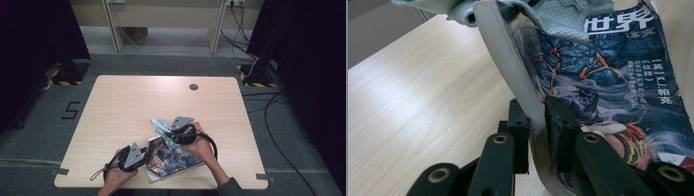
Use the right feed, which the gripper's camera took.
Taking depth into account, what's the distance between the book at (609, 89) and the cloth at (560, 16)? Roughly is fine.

3 in

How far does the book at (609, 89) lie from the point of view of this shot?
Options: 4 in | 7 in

7 in

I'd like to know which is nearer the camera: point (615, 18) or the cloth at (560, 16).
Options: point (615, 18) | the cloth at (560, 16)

the cloth at (560, 16)

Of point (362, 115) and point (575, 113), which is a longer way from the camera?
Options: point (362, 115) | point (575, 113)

point (362, 115)

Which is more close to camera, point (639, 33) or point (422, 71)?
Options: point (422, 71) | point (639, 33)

point (639, 33)

